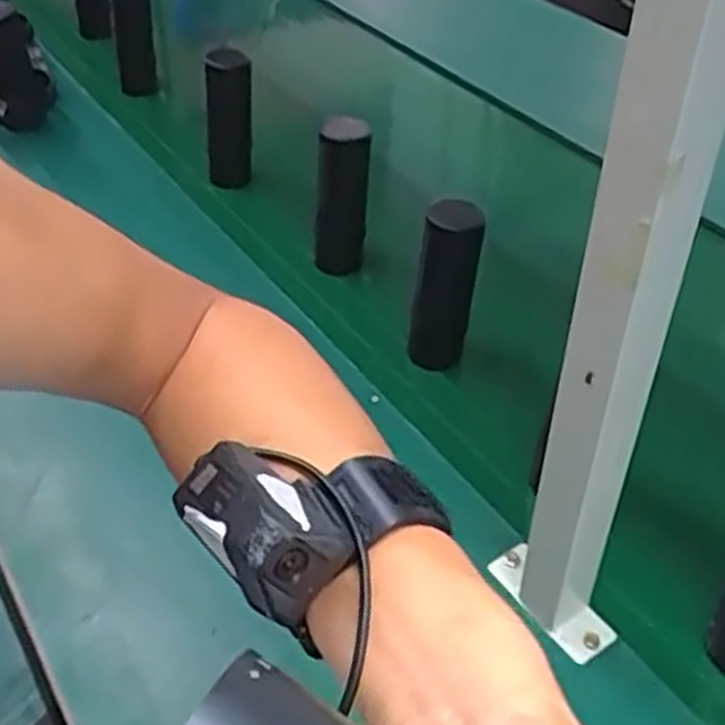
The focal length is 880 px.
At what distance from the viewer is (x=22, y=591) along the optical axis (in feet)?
2.224

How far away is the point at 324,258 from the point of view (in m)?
0.997

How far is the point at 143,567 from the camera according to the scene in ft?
2.291

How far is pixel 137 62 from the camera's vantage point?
4.255ft

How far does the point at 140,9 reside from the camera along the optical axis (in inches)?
50.40

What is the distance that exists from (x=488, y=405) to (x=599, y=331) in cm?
37.3

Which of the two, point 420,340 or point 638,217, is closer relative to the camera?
point 638,217

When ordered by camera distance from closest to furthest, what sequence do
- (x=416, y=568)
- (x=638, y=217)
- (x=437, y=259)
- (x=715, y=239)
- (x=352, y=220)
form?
(x=416, y=568) < (x=638, y=217) < (x=437, y=259) < (x=352, y=220) < (x=715, y=239)

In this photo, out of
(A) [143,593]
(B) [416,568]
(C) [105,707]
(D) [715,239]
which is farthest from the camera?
(D) [715,239]

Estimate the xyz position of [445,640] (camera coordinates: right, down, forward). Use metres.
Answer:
(0.025, 0.083, 0.269)

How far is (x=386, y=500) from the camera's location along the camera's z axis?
30.4 cm

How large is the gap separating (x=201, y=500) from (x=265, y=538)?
0.130 ft

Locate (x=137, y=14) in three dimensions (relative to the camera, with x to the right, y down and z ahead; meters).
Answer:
(-0.333, -0.515, 1.281)

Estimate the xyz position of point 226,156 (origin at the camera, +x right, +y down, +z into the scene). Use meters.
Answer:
(-0.165, -0.250, 1.057)

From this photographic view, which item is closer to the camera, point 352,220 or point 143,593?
point 143,593

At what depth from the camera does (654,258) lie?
1.042 metres

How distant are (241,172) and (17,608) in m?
0.604

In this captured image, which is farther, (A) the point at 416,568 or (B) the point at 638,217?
(B) the point at 638,217

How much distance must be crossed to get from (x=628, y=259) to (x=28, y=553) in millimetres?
521

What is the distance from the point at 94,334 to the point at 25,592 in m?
0.430

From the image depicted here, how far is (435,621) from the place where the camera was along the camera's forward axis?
0.274 m

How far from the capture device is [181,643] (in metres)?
0.656

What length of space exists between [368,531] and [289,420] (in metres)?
0.064
